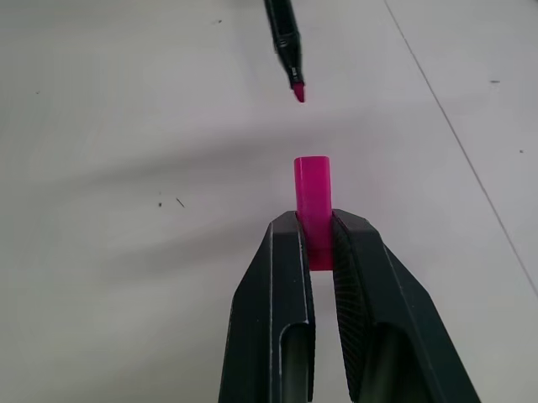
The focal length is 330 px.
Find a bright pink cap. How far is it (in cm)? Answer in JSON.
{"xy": [313, 171], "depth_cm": 9.4}
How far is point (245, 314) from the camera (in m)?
0.061
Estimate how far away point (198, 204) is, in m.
0.176
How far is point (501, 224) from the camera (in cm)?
21.8
